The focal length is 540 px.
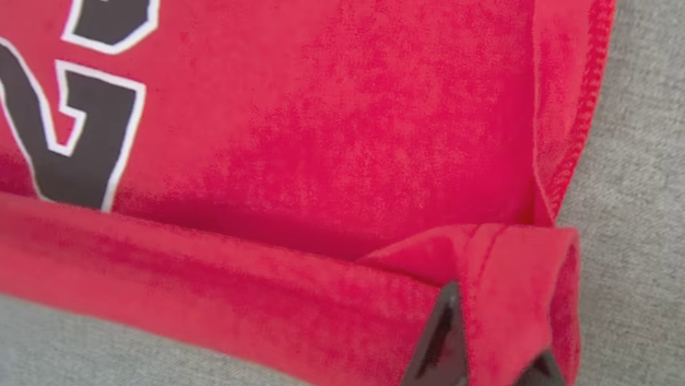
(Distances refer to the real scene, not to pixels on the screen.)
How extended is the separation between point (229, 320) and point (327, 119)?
0.061 metres

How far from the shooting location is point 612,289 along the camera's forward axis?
4.85 inches

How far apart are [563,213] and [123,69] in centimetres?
13.1

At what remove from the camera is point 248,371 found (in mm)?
161

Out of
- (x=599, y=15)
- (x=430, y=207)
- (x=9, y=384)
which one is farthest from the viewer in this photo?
(x=9, y=384)

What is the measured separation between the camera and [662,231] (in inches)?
4.69

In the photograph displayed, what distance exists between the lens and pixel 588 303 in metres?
0.125

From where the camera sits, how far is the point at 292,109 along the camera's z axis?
0.155m

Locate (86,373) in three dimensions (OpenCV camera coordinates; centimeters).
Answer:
(-7.9, 5.7, 18.2)

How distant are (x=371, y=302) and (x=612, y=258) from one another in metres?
0.062

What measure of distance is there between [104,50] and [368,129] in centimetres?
8.3

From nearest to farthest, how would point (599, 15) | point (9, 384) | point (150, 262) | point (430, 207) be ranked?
point (599, 15) → point (430, 207) → point (150, 262) → point (9, 384)

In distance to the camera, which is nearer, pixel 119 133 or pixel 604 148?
pixel 604 148

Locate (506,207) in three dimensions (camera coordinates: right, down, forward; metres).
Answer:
(0.041, 0.003, 0.132)

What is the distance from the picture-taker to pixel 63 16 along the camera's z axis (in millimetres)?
181

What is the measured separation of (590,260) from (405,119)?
0.196 feet

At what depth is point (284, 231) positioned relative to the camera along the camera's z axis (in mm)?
157

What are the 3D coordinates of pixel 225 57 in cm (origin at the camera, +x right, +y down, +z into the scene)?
(-3.1, -3.7, 16.2)

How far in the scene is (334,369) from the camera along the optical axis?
0.475 ft

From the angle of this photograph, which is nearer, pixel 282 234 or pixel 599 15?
pixel 599 15

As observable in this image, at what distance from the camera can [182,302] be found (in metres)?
0.159

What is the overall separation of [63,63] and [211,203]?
2.43 inches
